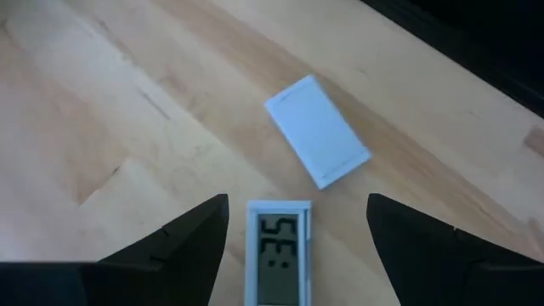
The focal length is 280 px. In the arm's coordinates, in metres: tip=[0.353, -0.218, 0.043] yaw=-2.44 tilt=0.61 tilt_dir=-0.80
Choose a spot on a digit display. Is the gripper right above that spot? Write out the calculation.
Digit display: pixel (278, 256)
Where the gripper would land: (297, 209)
Error right in the picture: about -0.010 m
Error up in the picture: about -0.024 m
Picture right, in the arm's axes = (cos(yaw), sin(yaw)) = (cos(-2.44), sin(-2.44)) = (-0.764, -0.645)
Picture up, in the arm's axes = (-sin(yaw), cos(yaw)) = (0.645, -0.764)
Move = error right * picture right + error up * picture up = -0.010 * (-0.764, -0.645) + (-0.024) * (0.645, -0.764) = (-0.008, 0.025) m
New position = tip + move = (0.353, -0.218) + (-0.008, 0.025) = (0.345, -0.193) m
Length of the move = sqrt((-0.008)^2 + 0.025^2) = 0.026 m
Lined up (within 0.02 m)? 0.026 >= 0.02, so no
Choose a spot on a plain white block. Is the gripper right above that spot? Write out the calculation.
Plain white block: pixel (316, 130)
Where the gripper would land: (297, 209)
Error right in the picture: about 0.012 m
Error up in the picture: about 0.044 m
Picture right, in the arm's axes = (cos(yaw), sin(yaw)) = (cos(-2.44), sin(-2.44)) = (-0.764, -0.645)
Picture up, in the arm's axes = (-sin(yaw), cos(yaw)) = (0.645, -0.764)
Move = error right * picture right + error up * picture up = 0.012 * (-0.764, -0.645) + 0.044 * (0.645, -0.764) = (0.019, -0.041) m
New position = tip + move = (0.353, -0.218) + (0.019, -0.041) = (0.372, -0.259) m
Length of the move = sqrt(0.019^2 + (-0.041)^2) = 0.045 m
Lined up (within 0.02 m)? 0.045 >= 0.02, so no
